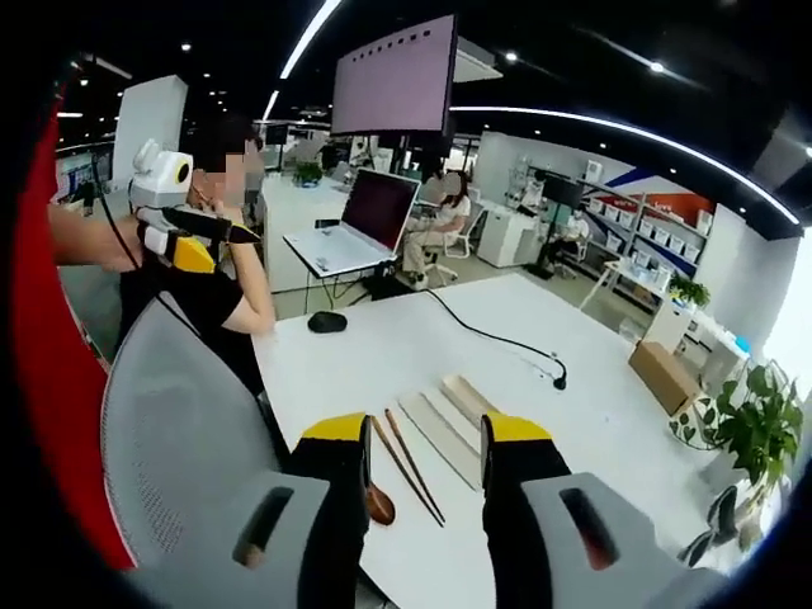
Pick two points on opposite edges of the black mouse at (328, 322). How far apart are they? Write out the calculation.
Real span ≈ 10.0 cm
Endpoints: (307, 322), (347, 322)
Span in pixels = 347 − 307 = 40 px
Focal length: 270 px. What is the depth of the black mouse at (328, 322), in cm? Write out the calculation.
Distance from the camera = focal length × real span / span in pixels = 270 × 10.0 / 40 = 67.5 cm
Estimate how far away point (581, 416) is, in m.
0.508
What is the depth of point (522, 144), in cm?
557.5
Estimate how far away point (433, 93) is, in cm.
51.2
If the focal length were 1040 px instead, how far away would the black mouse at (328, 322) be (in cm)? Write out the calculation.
Distance from the camera = focal length × real span / span in pixels = 1040 × 10.0 / 40 = 260.0 cm
